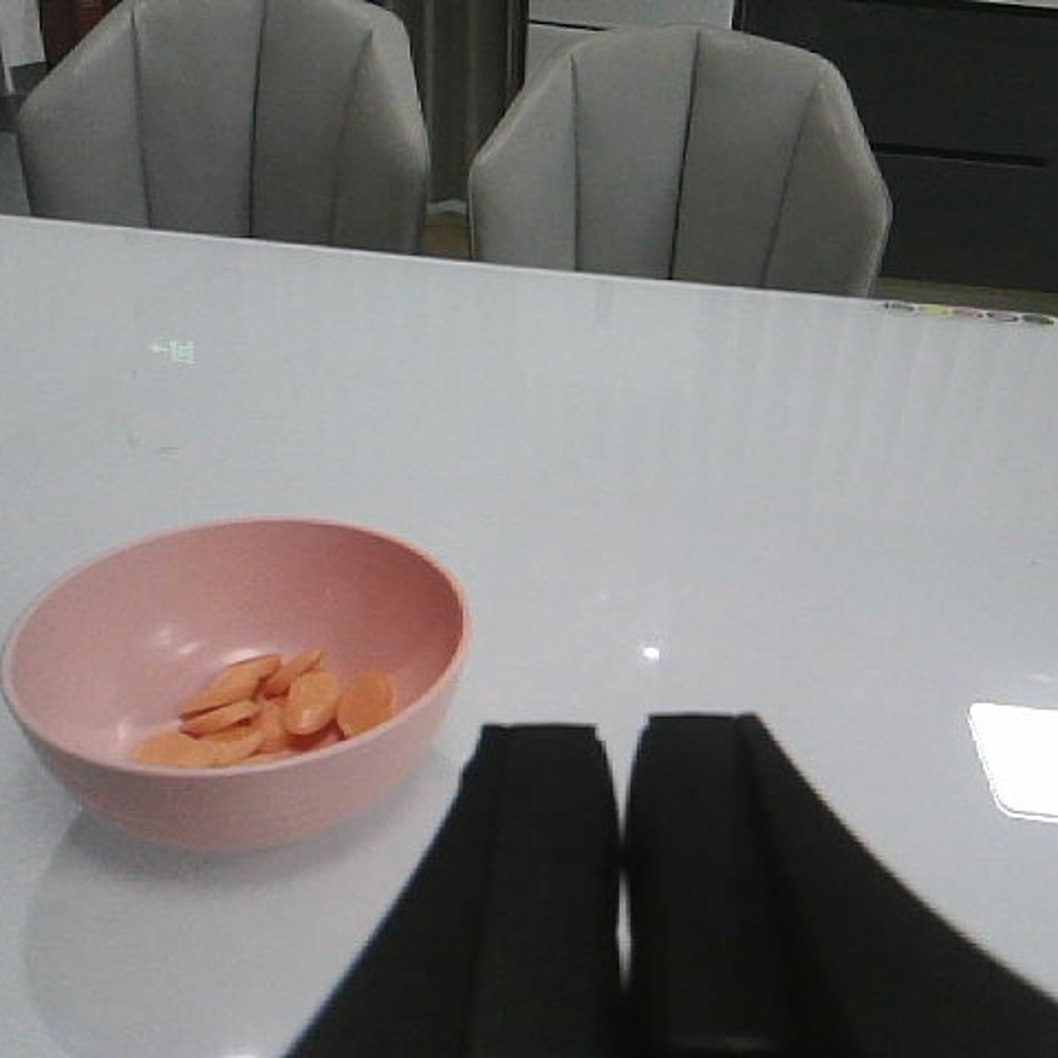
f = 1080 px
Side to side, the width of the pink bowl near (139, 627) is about 12.7 cm.
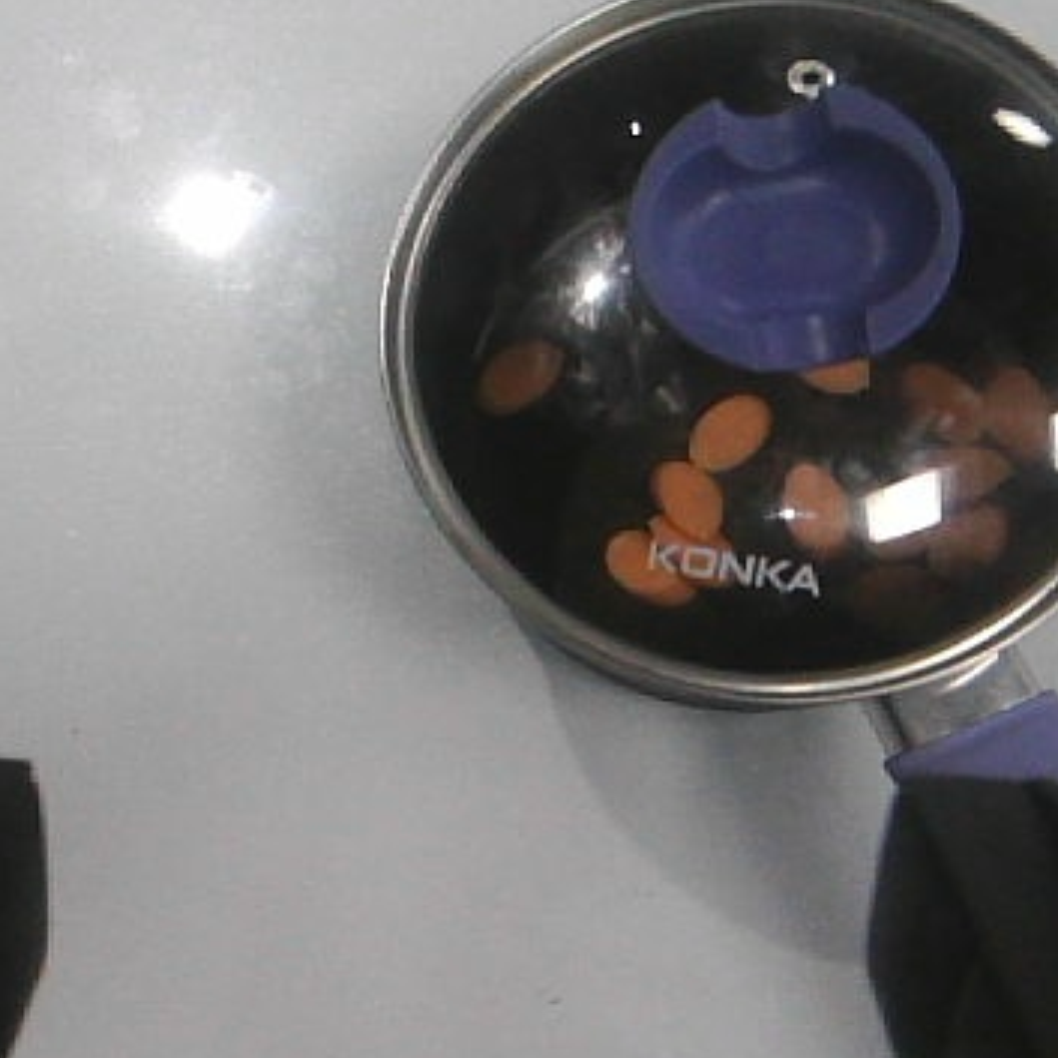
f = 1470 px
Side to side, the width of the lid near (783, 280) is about 16.7 cm.
